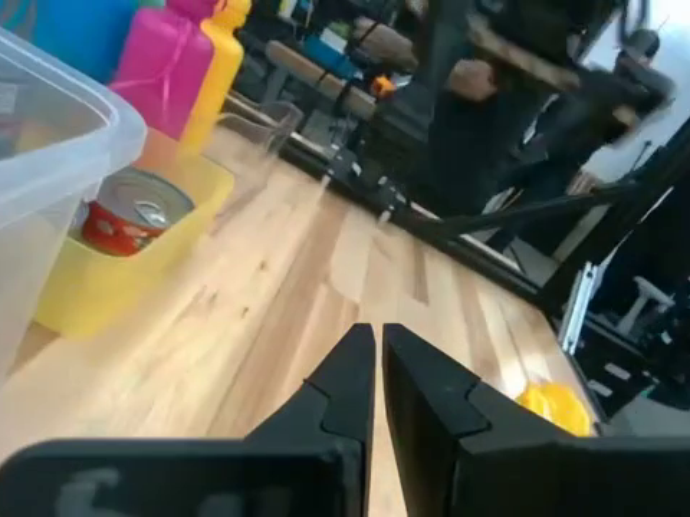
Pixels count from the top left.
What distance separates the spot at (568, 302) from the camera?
I'd say 30.0 inches.
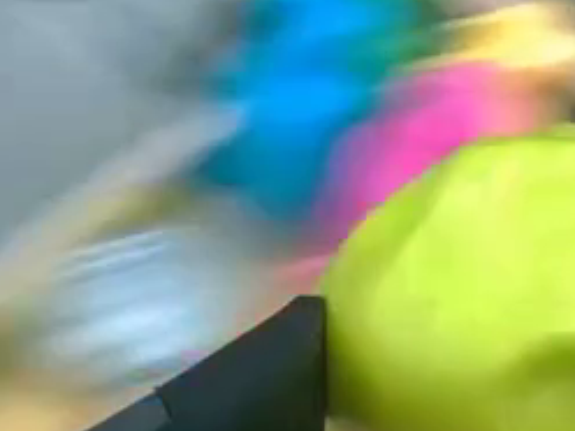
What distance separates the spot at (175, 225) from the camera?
I'd say 16.9 inches.
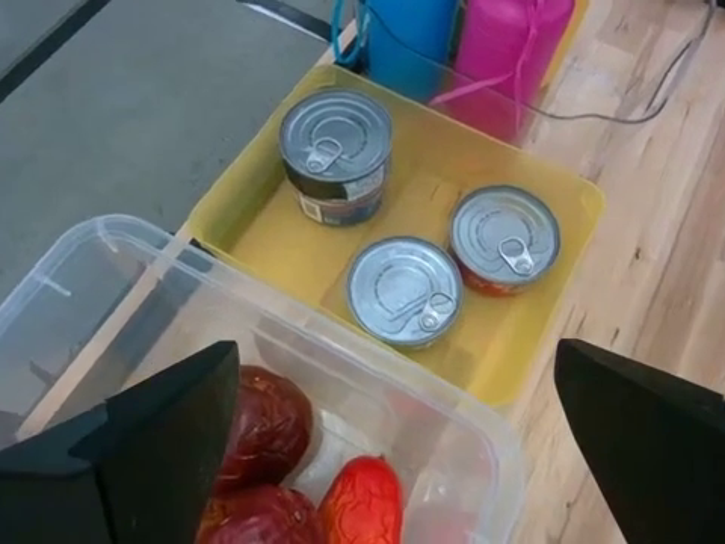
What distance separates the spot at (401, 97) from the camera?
I'd say 15.1 inches.
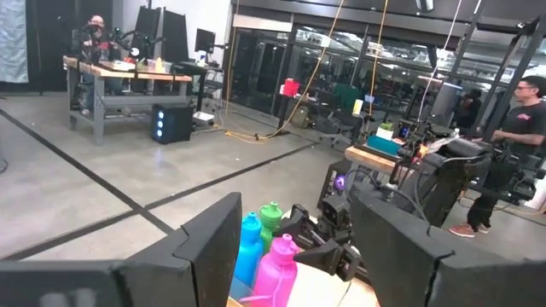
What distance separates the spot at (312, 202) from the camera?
I'd say 121.8 inches.
